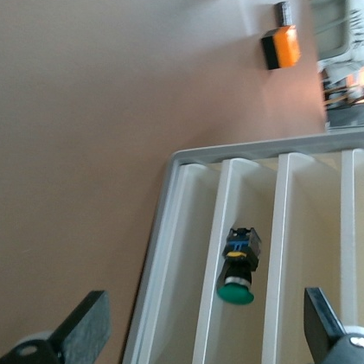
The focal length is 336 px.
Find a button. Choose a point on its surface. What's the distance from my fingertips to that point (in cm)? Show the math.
Where the fingertips would meet: at (208, 297), depth ≈ 16.4 cm
Button: at (236, 270), depth ≈ 35.1 cm
Ahead = object depth − fingertip depth = 35.1 − 16.4 = 18.7 cm
Right of the fingertips ≈ 1.8 cm
Down from the fingertips ≈ 4.2 cm
Straight-line distance = √(ahead² + right² + down²) = √(18.7² + 1.8² + 4.2²) = 19.3 cm
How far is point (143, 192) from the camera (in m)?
0.385
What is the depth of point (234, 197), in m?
0.392
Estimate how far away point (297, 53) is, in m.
0.819
